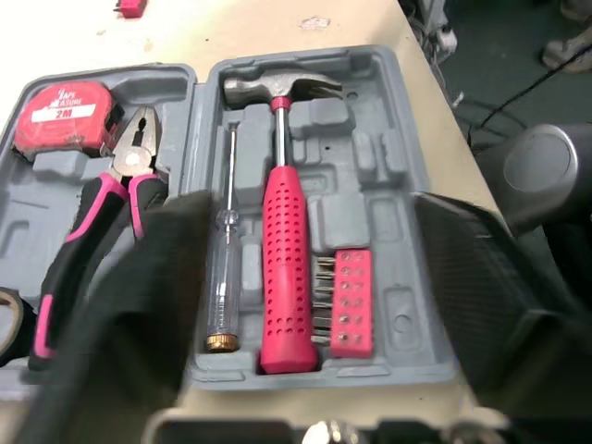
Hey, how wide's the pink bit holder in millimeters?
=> 17 mm
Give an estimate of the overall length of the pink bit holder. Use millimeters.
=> 45 mm
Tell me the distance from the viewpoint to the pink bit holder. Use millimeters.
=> 152 mm
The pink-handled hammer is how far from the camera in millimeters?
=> 166 mm
